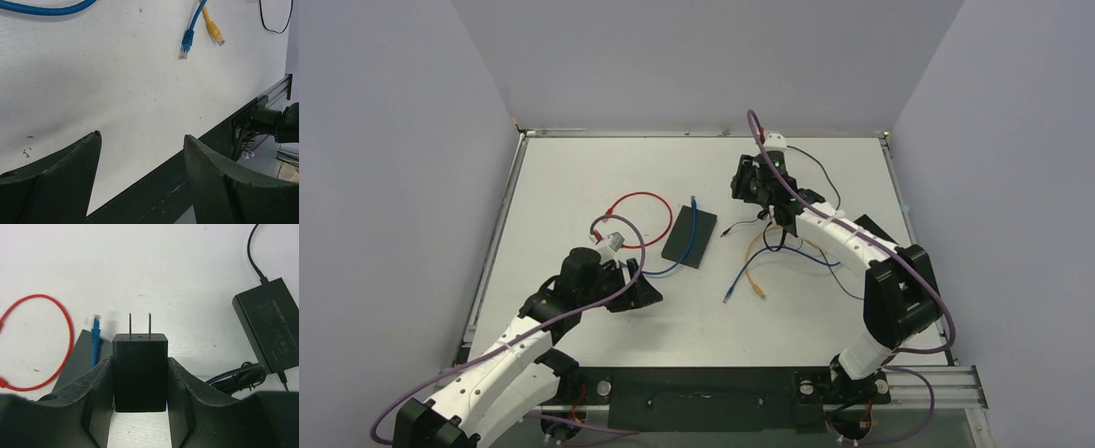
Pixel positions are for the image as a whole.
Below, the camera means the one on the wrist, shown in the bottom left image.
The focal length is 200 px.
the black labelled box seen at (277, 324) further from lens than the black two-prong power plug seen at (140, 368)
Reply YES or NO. YES
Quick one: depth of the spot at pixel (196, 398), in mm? 72 millimetres
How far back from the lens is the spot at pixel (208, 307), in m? 0.300 metres
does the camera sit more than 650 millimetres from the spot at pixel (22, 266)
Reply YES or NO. NO
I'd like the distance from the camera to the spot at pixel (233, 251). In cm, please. 30.3 centimetres
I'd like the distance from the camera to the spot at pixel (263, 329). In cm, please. 24.5 centimetres
